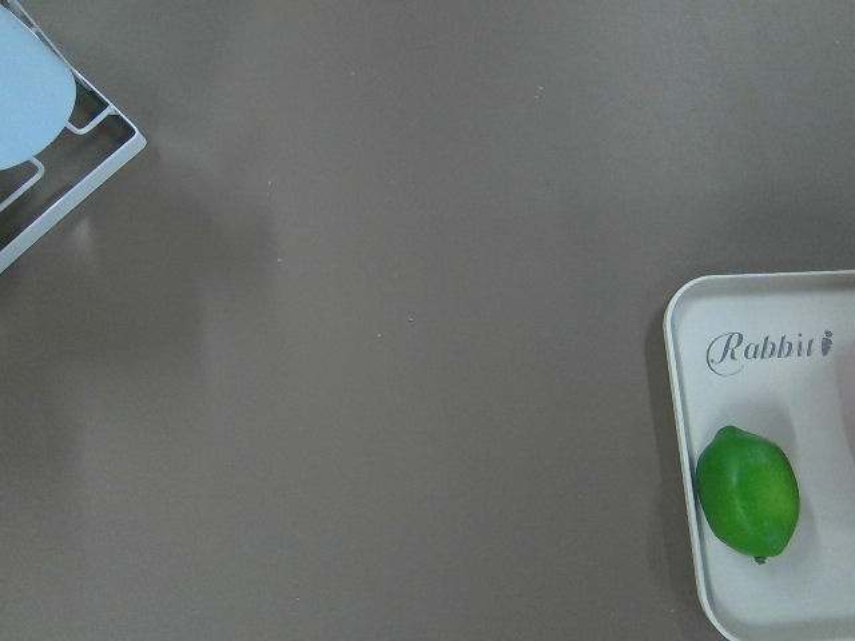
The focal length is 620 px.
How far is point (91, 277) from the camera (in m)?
0.375
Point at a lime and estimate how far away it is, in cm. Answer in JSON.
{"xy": [746, 486], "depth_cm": 33.5}
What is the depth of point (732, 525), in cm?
33.7
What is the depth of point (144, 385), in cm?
36.5
